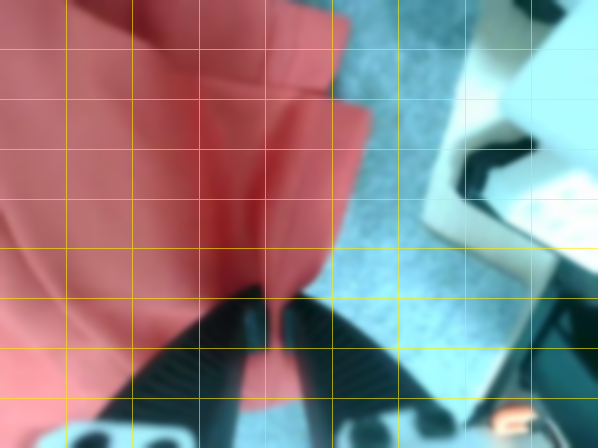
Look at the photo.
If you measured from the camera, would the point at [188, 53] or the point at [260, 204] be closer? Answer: the point at [188, 53]
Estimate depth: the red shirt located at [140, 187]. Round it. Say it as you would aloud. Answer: eleven centimetres
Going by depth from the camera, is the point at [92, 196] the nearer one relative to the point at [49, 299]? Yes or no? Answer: yes
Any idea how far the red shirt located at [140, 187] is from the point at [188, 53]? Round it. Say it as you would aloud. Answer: four centimetres
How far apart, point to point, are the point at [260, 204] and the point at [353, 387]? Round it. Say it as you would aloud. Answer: five centimetres
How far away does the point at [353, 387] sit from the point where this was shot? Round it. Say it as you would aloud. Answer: nine centimetres
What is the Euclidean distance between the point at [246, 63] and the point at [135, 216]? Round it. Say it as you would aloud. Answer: five centimetres
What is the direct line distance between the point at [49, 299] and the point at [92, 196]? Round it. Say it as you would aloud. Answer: four centimetres
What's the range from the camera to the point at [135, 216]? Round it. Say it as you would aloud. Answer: twelve centimetres
